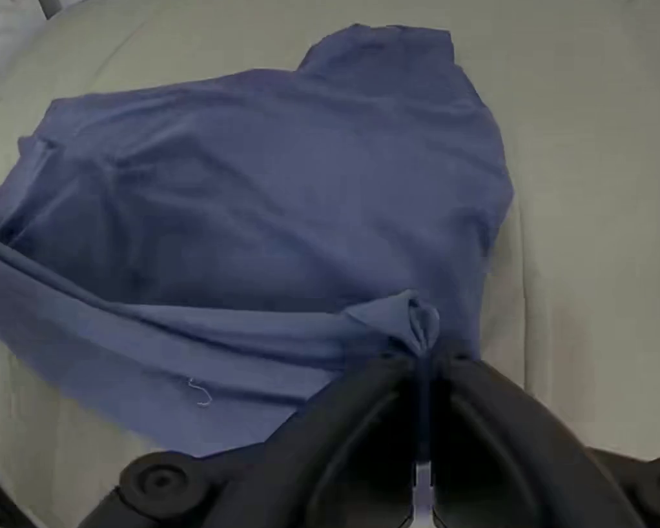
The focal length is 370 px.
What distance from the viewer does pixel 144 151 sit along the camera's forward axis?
1.009 ft

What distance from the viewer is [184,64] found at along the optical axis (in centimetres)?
44.2

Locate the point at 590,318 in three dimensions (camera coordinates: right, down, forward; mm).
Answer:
(155, 42, 188)

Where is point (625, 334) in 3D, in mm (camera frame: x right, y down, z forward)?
(175, 55, 176)

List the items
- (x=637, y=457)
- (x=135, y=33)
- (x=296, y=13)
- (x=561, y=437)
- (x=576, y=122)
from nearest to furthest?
1. (x=561, y=437)
2. (x=637, y=457)
3. (x=576, y=122)
4. (x=296, y=13)
5. (x=135, y=33)

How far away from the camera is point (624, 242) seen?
198 mm

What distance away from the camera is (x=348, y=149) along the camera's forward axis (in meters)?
0.265

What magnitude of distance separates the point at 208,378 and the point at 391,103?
24.7 centimetres

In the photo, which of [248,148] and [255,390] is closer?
[255,390]

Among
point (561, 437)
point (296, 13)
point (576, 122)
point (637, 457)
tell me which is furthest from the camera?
point (296, 13)

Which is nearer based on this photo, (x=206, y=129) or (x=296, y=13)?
(x=206, y=129)

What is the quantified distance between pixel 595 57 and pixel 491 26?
0.139 meters

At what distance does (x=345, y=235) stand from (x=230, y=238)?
0.272ft

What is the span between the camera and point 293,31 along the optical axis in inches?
16.94

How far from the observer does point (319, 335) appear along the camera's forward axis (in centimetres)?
19.1

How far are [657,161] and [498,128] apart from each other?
0.485 feet

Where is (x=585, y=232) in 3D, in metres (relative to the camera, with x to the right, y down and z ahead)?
(0.174, -0.015, 0.211)

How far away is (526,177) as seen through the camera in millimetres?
242

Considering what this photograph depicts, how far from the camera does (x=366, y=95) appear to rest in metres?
0.295

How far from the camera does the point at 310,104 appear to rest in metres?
0.304

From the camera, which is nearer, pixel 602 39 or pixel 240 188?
pixel 240 188

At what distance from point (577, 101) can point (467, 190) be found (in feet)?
0.559

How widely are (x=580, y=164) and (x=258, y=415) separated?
0.940ft
